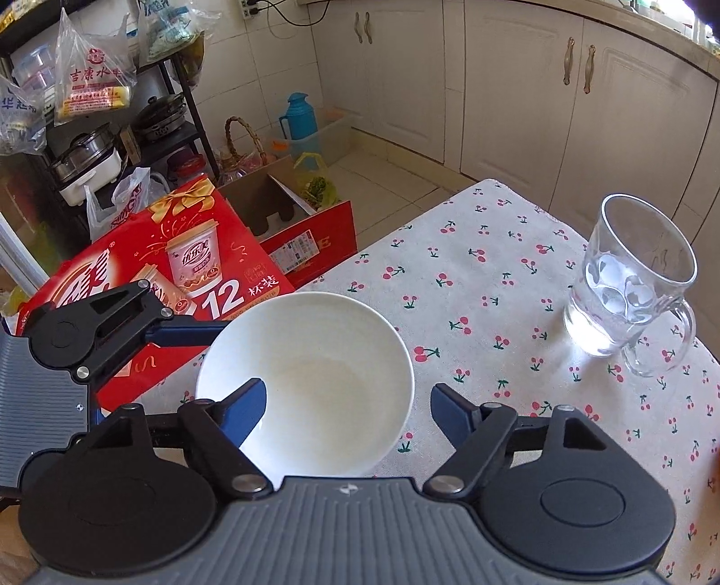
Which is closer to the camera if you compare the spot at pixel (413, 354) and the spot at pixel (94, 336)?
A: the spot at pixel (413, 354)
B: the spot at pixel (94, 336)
B
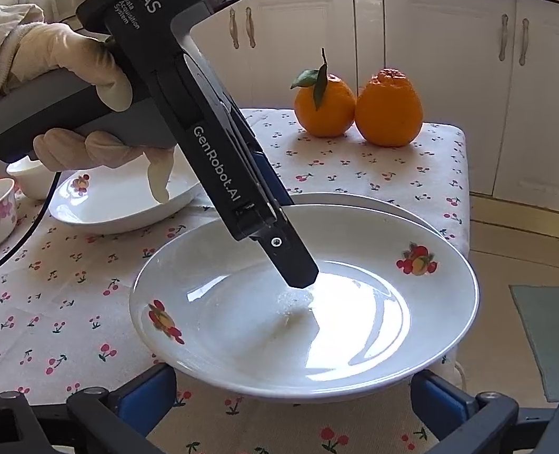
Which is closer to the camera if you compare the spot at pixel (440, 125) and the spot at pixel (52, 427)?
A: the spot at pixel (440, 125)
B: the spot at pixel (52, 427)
B
